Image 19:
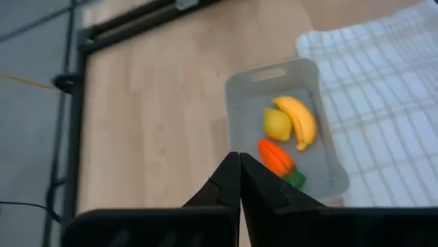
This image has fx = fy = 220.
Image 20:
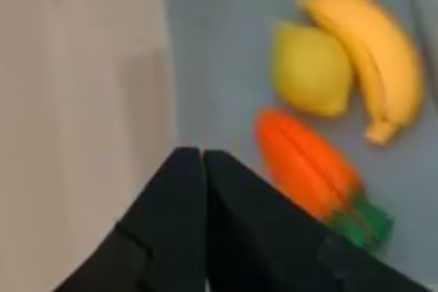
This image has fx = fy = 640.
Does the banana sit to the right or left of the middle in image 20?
right
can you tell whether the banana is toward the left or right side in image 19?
right
